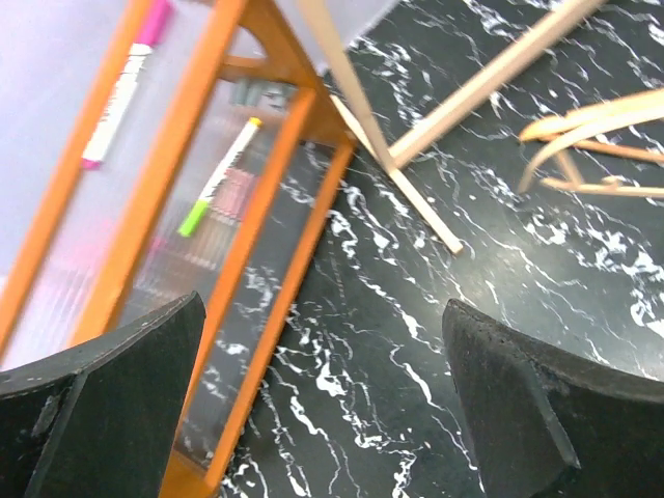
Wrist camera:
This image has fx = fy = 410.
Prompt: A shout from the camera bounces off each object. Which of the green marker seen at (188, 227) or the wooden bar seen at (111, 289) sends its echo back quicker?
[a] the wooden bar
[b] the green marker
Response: [a]

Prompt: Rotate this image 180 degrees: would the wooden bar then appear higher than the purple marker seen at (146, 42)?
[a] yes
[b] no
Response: [a]

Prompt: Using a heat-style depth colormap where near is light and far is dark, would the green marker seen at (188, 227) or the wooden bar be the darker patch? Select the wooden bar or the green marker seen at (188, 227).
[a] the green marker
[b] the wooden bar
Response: [a]

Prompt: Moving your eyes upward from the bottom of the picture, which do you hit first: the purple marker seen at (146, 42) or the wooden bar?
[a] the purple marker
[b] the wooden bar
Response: [b]

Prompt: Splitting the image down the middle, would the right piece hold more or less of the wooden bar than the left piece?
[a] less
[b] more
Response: [a]

